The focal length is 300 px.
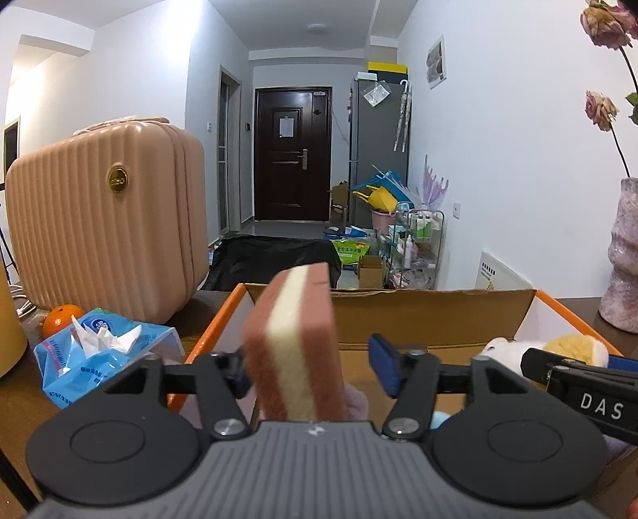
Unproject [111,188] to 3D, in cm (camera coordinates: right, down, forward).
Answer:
(-21.0, -7.9, 24.4)

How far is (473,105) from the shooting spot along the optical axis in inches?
50.08

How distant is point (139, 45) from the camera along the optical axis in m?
1.887

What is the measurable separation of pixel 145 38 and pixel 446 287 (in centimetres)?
338.5

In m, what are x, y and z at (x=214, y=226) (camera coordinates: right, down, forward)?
(-1.167, -0.456, 3.218)

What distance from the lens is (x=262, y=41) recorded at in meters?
3.272

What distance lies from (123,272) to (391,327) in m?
0.295

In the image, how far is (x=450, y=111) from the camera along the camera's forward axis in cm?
159.5

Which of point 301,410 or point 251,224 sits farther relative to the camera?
point 251,224

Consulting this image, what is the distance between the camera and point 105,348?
0.183 m

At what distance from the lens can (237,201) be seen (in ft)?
12.666

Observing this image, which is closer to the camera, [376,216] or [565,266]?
[565,266]

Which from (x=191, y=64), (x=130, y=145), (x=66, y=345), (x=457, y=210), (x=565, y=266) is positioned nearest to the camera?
(x=66, y=345)

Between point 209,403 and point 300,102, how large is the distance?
4.791 metres

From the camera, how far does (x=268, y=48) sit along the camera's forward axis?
3.498 metres

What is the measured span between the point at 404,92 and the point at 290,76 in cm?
230.6

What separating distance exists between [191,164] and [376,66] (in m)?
3.012

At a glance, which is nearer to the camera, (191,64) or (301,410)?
(301,410)

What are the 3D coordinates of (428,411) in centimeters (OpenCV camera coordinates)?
(2.8, 3.7, 6.6)

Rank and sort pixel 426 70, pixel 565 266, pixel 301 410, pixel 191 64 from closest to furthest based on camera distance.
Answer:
pixel 301 410 → pixel 565 266 → pixel 426 70 → pixel 191 64

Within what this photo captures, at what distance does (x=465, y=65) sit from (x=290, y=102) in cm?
340.8

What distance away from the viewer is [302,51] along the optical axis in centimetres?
357.9

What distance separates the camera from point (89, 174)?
239 millimetres
